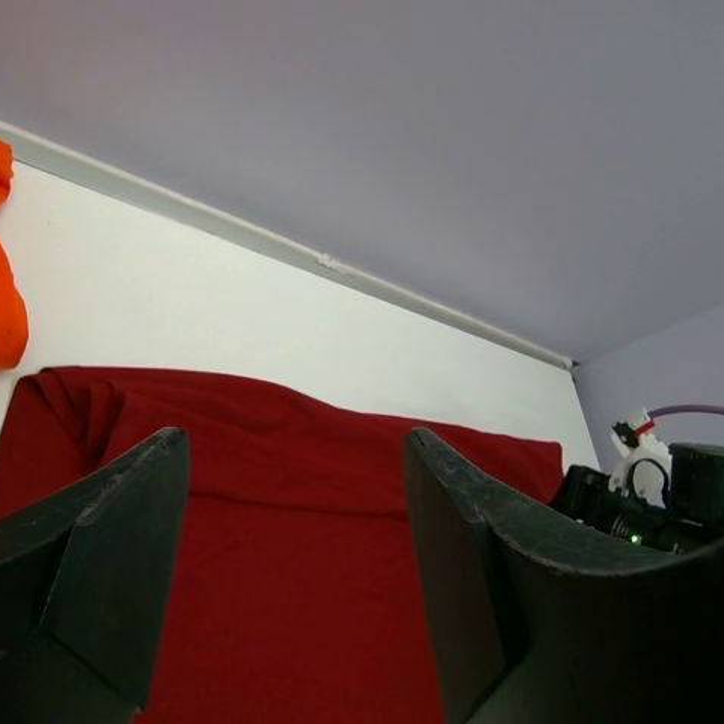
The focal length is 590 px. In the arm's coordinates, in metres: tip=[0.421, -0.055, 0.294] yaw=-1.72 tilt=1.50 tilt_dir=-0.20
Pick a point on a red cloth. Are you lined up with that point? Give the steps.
Red cloth: pixel (296, 622)
Where the gripper would land if it went straight down: (13, 616)
Error right in the image ~ 0.195 m
Error up in the image ~ 0.020 m
Image right, in the arm's axes = (cos(yaw), sin(yaw)) = (cos(-1.72), sin(-1.72)) = (-0.149, -0.989)
Image up, in the arm's axes = (-sin(yaw), cos(yaw)) = (0.989, -0.149)
Move = error right * image right + error up * image up = 0.195 * (-0.149, -0.989) + 0.020 * (0.989, -0.149) = (-0.009, -0.196) m
Target = tip + move = (0.421, -0.055) + (-0.009, -0.196) = (0.412, -0.251) m
Length of the move = sqrt((-0.009)**2 + (-0.196)**2) = 0.196 m
Lined up (within 0.02 m)? 0.196 >= 0.02, so no
